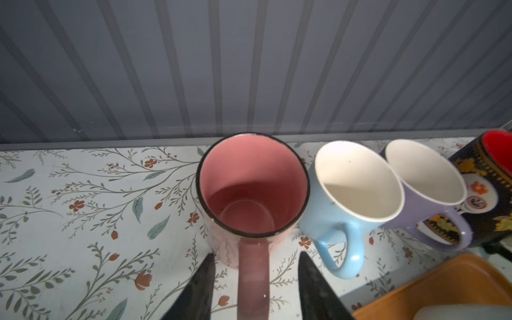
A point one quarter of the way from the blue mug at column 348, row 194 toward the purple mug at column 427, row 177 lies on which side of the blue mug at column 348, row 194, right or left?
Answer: right
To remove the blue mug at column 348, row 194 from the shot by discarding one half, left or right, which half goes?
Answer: right
